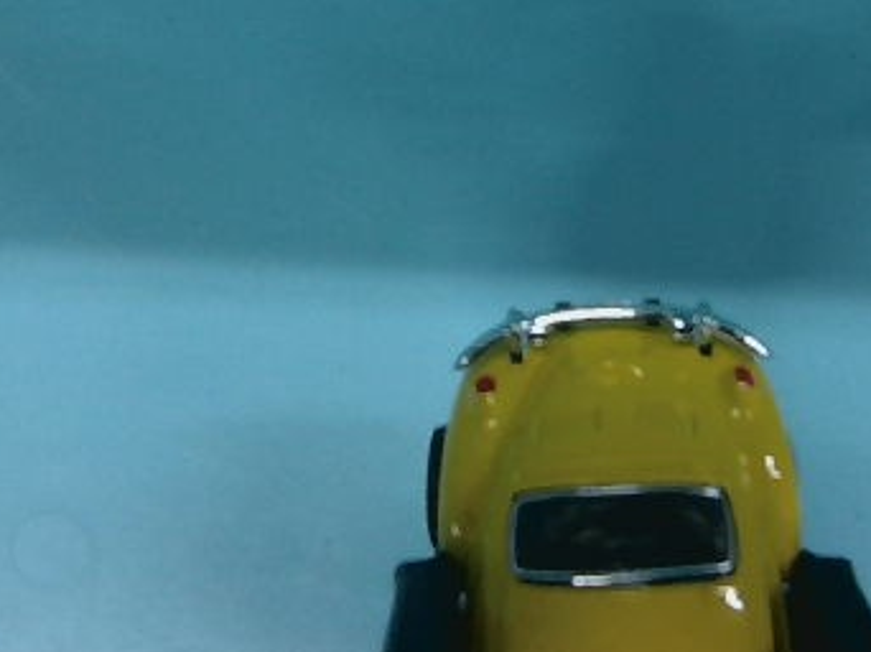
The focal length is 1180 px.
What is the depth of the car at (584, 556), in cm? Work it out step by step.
Physical span ≈ 4.3 cm
Opposite edges: (446, 556), (795, 556)
Span in pixels = 795 − 446 = 349 px
Depth = focal length × physical span / span in pixels = 1180 × 4.3 / 349 = 14.5 cm
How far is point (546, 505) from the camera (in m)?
0.14
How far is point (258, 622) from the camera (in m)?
0.20
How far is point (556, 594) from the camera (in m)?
0.14
